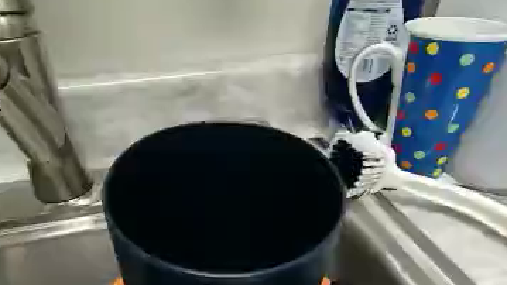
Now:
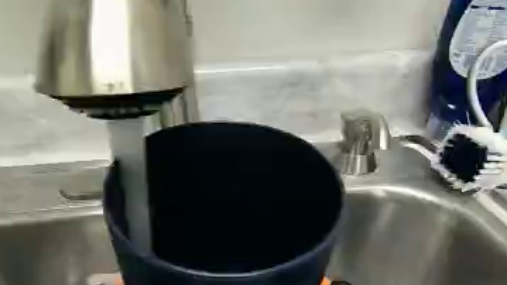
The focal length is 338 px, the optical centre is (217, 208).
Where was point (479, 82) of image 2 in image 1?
[362, 85]
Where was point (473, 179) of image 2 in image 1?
[354, 185]
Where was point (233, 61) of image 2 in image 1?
[121, 72]
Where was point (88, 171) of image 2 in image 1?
out of view
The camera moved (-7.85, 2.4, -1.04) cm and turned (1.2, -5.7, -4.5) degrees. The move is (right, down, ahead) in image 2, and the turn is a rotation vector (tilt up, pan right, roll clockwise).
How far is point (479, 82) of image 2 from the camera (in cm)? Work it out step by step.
In image 1: (362, 85)
Lens distortion: small
With the camera's turn undone = (362, 85) rotated by (-1.2, 5.7, 4.5) degrees = (412, 100)
Shift in x = 412 - 479 = -67 px
Pixels from centre = 412 - 217 = 195 px
Depth = (focal length * move right - pixels from centre * move ahead) / shift = (338 * (-7.85) - 195 * (-1.04)) / (-67) = (-2653.3 - (-202.8)) / (-67) = -2450.5 / (-67) = 36.6 cm
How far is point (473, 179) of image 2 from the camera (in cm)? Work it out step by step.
In image 1: (354, 185)
Lens distortion: small
With the camera's turn undone = (354, 185) rotated by (-1.2, 5.7, 4.5) degrees = (396, 204)
Shift in x = 396 - 473 = -77 px
Pixels from centre = 396 - 217 = 179 px
Depth = (focal length * move right - pixels from centre * move ahead) / shift = (338 * (-7.85) - 179 * (-1.04)) / (-77) = (-2653.3 - (-186.16)) / (-77) = -2467.14 / (-77) = 32.0 cm
